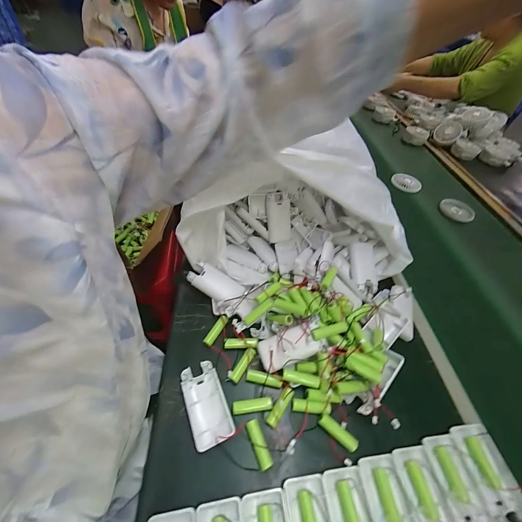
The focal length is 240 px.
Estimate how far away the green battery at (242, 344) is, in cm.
36.3
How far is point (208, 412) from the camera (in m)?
0.306
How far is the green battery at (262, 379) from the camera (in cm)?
33.9
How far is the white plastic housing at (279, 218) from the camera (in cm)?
47.8
